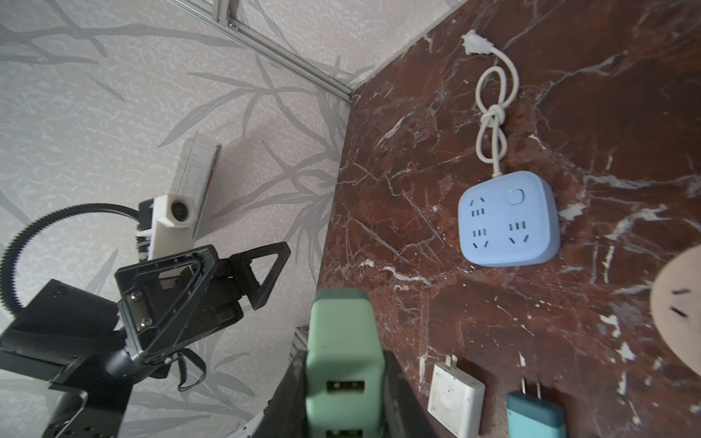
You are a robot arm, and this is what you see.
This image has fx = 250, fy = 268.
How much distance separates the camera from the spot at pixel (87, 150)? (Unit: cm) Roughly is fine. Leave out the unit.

53

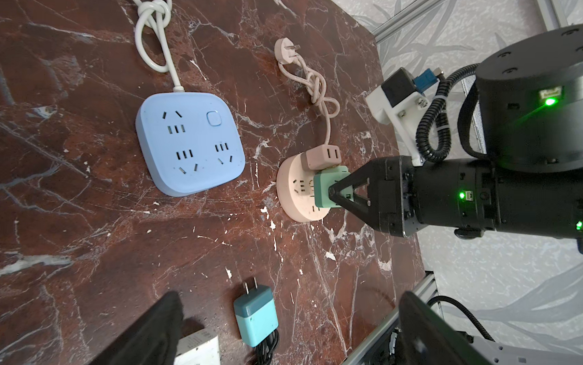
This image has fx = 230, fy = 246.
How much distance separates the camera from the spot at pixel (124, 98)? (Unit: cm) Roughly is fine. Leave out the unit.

23

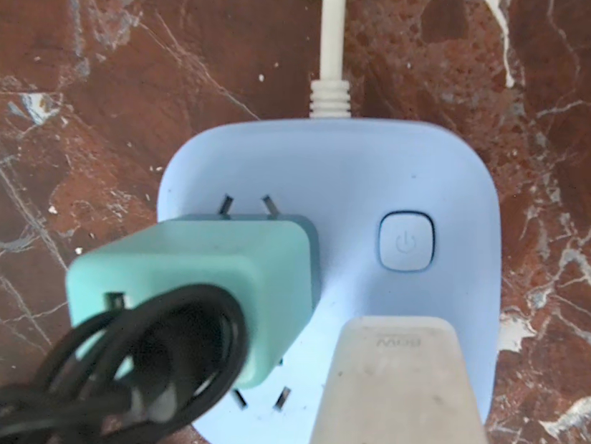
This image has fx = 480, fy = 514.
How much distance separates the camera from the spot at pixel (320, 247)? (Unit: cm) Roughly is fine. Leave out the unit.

13

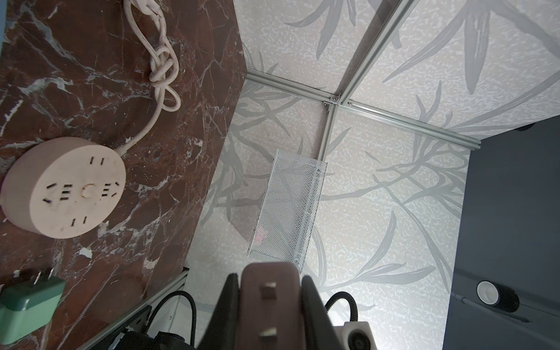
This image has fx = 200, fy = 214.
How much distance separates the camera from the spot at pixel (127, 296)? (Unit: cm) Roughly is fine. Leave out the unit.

40

